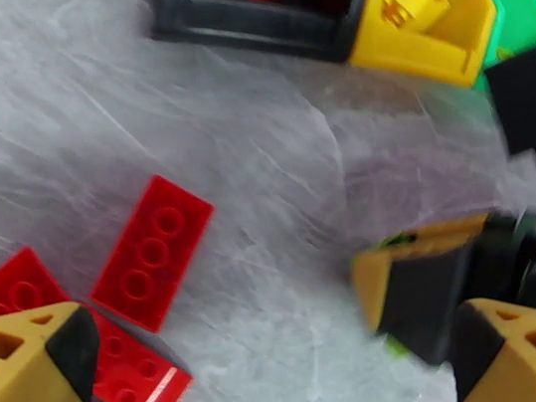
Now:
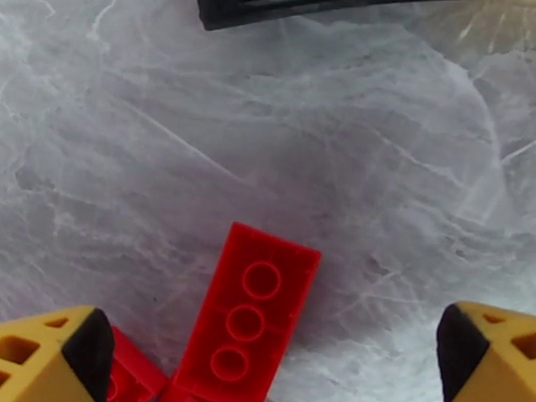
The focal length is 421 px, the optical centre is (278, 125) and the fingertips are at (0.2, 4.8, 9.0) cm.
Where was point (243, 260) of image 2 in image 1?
[156, 203]
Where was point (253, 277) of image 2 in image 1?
[162, 217]
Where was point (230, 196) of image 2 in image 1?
[143, 166]
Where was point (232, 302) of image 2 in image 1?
[144, 234]
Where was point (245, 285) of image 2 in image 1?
[155, 222]
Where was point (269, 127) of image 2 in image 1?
[178, 123]
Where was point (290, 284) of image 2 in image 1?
[190, 228]
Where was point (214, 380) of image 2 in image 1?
[123, 298]
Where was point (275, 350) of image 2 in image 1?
[173, 280]
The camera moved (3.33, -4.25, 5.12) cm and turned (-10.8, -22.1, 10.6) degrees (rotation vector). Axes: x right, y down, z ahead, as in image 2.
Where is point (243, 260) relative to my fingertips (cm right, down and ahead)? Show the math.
In image 1: (156, 203)
Lens distortion: small
With the camera's turn undone = (156, 203) rotated by (10.8, 22.1, -10.6) degrees = (330, 126)
Shift in y = 126 - 260 = -134 px
Pixels from centre = 126 - 125 = 1 px
Depth = (focal length * move down - pixels from centre * move ahead) / shift = (421 * (-4.25) - 1 * 5.12) / (-134) = (-1789.25 - 5.12) / (-134) = -1794.37 / (-134) = 13.4 cm
Right of the camera = (x - centre x) * depth / focal length = (243 - 278) * 13.4 / 421 = -1.1 cm
Down from the camera = (y - centre y) * depth / focal length = (260 - 125) * 13.4 / 421 = 4.3 cm
Offset = (right, down, depth) - fingertips = (-1.1, 4.3, 13.4) - (0.2, 4.8, 9.0) = (-1.3, -0.5, 4.4) cm
Between the fingers? no
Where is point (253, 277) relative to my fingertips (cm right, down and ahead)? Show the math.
In image 1: (162, 217)
Lens distortion: small
With the camera's turn undone = (162, 217) rotated by (10.8, 22.1, -10.6) degrees = (338, 138)
Shift in y = 138 - 277 = -139 px
Pixels from centre = 138 - 125 = 13 px
Depth = (focal length * move down - pixels from centre * move ahead) / shift = (421 * (-4.25) - 13 * 5.12) / (-139) = (-1789.25 - 66.56) / (-139) = -1855.81 / (-139) = 13.4 cm
Right of the camera: about -0.8 cm
Down from the camera: about 5.1 cm
Offset = (right, down, depth) - fingertips = (-0.8, 5.1, 13.4) - (0.2, 4.8, 9.0) = (-1.0, 0.3, 4.4) cm
Between the fingers? no
